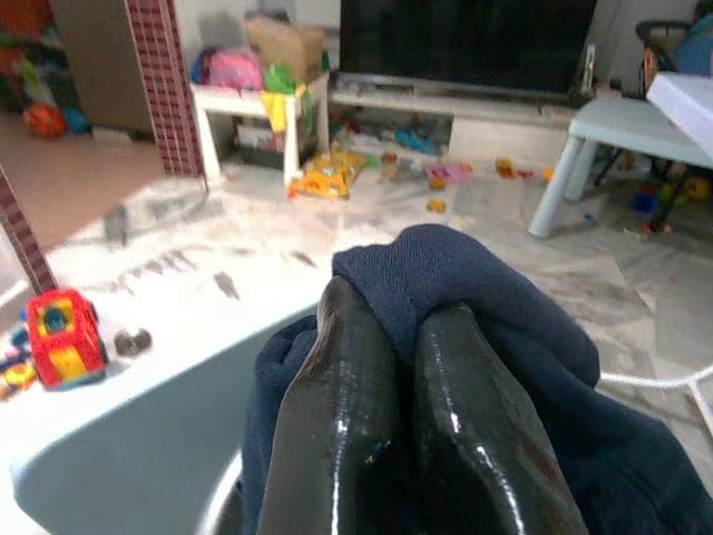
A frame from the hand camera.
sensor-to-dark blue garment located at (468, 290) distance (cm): 8.4
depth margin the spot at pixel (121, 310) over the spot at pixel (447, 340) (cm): 120.0
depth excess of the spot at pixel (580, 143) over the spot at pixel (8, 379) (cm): 46.9
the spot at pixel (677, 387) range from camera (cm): 114.0
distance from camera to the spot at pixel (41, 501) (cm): 29.8
